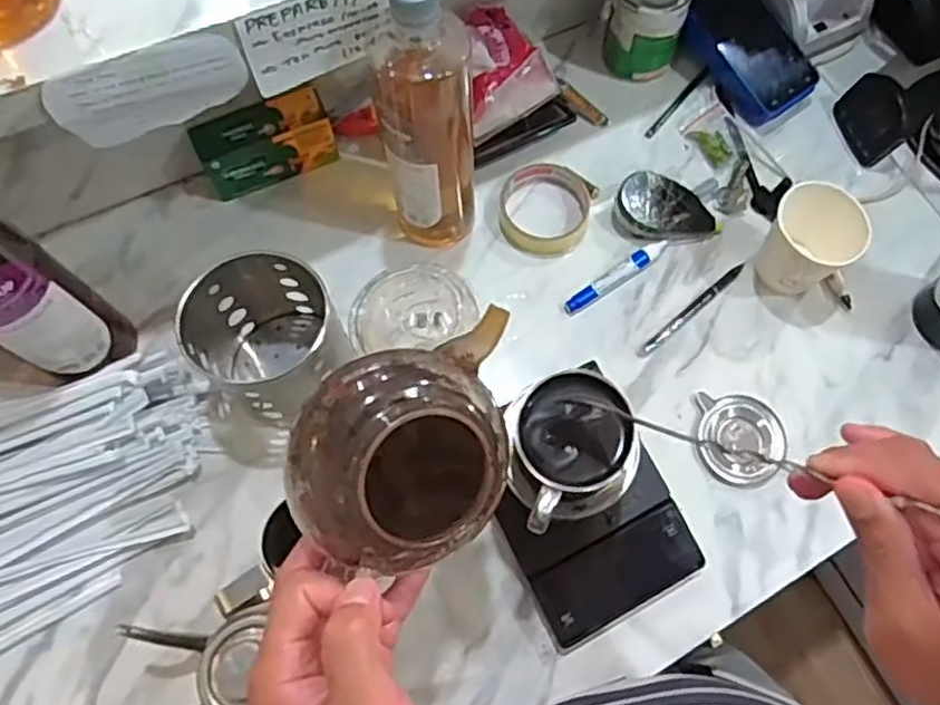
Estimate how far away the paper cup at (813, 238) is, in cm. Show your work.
Edge pixels: (763, 241), (871, 240)
True size parallel to the image plane ≈ 9.5 cm
Size in the image = √((871 - 763)² + (241 - 240)²) = 108 px
Focal length ≈ 730 px
Distance = focal length × true size / size in the image = 730 × 9.5 / 108 = 64.2 cm
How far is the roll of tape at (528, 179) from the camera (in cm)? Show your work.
Edge pixels: (545, 162), (545, 257)
True size parallel to the image plane ≈ 8.8 cm
Size in the image = 257 - 162 = 95 px
Distance = focal length × true size / size in the image = 730 × 8.8 / 95 = 67.6 cm
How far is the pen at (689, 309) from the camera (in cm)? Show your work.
Edge pixels: (639, 356), (745, 263)
True size parallel to the image plane ≈ 12.8 cm
Size in the image = √((745 - 639)² + (356 - 263)²) = 141 px
Distance = focal length × true size / size in the image = 730 × 12.8 / 141 = 66.3 cm
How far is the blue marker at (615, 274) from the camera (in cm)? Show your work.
Edge pixels: (565, 312), (667, 241)
True size parallel to the image plane ≈ 11.3 cm
Size in the image = √((667 - 565)² + (312 - 241)²) = 124 px
Distance = focal length × true size / size in the image = 730 × 11.3 / 124 = 66.5 cm
